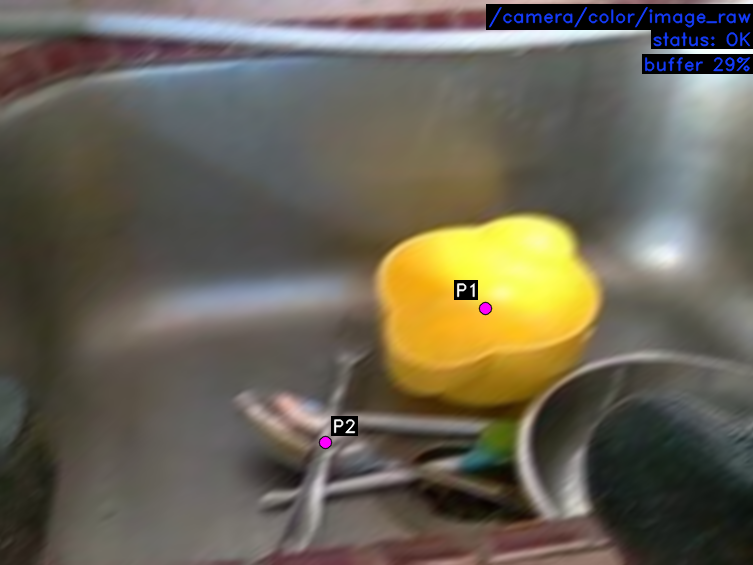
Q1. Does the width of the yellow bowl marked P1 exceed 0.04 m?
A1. yep

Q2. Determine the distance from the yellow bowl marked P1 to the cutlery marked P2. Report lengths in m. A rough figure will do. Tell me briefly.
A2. About 0.11 m, straight-line.

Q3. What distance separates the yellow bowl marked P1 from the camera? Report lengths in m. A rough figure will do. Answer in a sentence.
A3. The yellow bowl marked P1 sits about 0.42 m away.

